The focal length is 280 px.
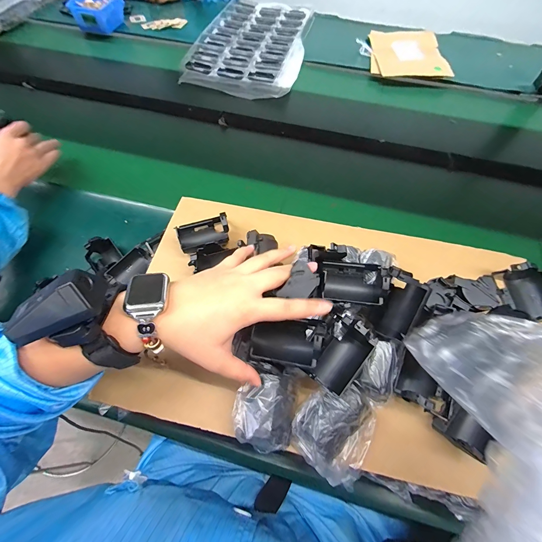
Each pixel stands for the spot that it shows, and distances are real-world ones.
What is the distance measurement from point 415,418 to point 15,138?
2.474ft

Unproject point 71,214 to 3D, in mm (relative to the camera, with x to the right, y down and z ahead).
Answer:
(-366, -103, 515)

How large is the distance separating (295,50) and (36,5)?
38.77 inches

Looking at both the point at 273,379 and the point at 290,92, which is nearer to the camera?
the point at 273,379

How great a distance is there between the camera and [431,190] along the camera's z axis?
64.8 cm

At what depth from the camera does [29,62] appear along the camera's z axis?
1044 millimetres

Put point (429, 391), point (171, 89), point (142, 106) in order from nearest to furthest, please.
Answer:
point (429, 391) < point (142, 106) < point (171, 89)

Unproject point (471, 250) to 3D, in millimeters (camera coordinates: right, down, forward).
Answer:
(283, -29, 397)

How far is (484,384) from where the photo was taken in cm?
15.4

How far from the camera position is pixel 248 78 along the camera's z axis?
0.794m

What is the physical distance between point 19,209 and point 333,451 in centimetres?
59.8

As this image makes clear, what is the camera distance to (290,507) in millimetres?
398

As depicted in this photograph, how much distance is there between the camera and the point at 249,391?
0.284 meters

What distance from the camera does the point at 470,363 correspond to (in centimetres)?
16.4

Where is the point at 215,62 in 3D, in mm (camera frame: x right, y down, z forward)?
(-164, -620, 838)

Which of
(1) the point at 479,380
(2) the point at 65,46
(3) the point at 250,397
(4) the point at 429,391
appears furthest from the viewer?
(2) the point at 65,46

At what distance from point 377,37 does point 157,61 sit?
0.760 meters

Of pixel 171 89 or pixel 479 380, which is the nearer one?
pixel 479 380

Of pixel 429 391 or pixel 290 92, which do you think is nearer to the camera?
pixel 429 391

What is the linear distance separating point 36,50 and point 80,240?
3.353 ft

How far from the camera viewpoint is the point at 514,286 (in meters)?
0.376

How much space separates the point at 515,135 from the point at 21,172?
1278 mm

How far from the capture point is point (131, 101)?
77.4 cm
